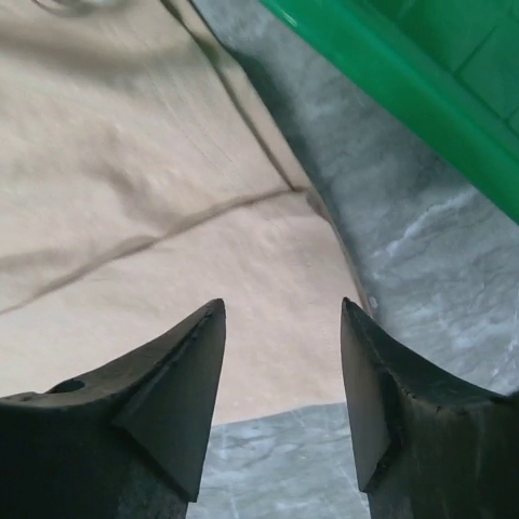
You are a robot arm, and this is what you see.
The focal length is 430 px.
If this photo were rotated 360 degrees, which side would the green tray at [517, 89] be on, left or right?
=> Right.
From the viewpoint of someone looking out from the camera, is the green tray at [517, 89] on their left or right?
=> Right.
To centre the tan cloth at [125, 186], which direction would be productive to pan, right or left?
=> Left.
